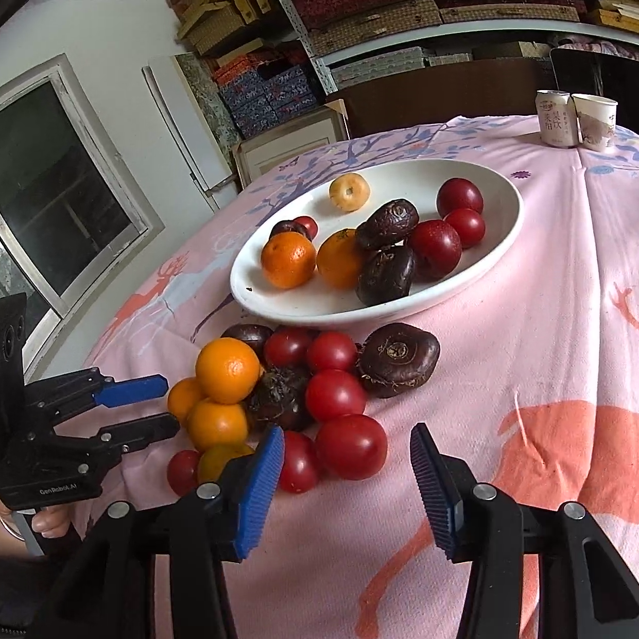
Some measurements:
Operator: With a dark bar growing down from the image's top, would the orange at (287, 256) stay uncovered longer than the red tomato at (352, 445)?
Robot: no
Operator: When a scanner sweeps this picture from top to bottom, does it reach the orange at (287, 256) later than the red tomato at (352, 445)?
Robot: no
Operator: If the orange at (287, 256) were perfectly sharp in this shot, would any blur on the red tomato at (352, 445) come from it being in front of the focus or behind the focus?
Robot: in front of the focus
